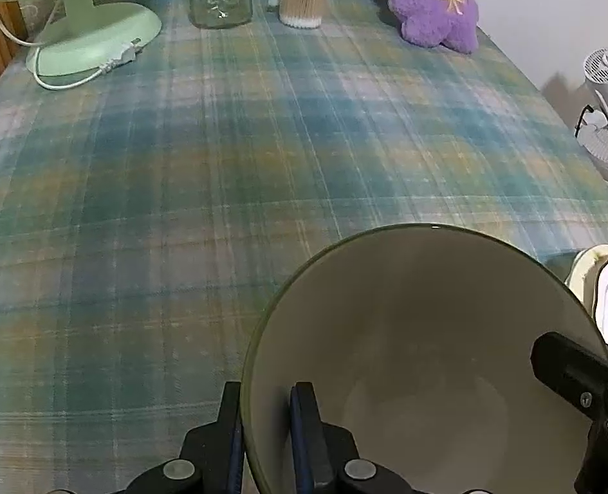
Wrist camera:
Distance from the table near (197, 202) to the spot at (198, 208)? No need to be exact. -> around 6 mm
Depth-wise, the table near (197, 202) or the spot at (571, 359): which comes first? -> the spot at (571, 359)
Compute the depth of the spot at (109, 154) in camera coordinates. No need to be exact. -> around 279 mm
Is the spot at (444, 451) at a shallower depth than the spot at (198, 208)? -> yes
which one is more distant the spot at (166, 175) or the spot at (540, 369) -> the spot at (166, 175)
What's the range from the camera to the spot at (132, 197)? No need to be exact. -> around 257 mm
